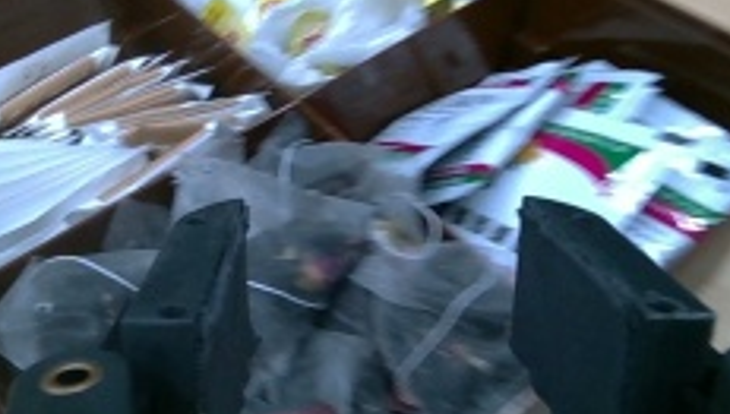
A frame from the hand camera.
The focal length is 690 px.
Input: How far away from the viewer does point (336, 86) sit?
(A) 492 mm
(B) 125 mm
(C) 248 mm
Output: C
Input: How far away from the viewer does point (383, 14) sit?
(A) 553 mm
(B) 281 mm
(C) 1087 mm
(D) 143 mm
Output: B
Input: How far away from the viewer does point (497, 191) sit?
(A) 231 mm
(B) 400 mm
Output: A
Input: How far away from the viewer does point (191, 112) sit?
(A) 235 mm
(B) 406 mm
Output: A
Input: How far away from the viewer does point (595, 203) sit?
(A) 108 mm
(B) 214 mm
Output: B
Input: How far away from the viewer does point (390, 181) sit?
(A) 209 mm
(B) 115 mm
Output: A
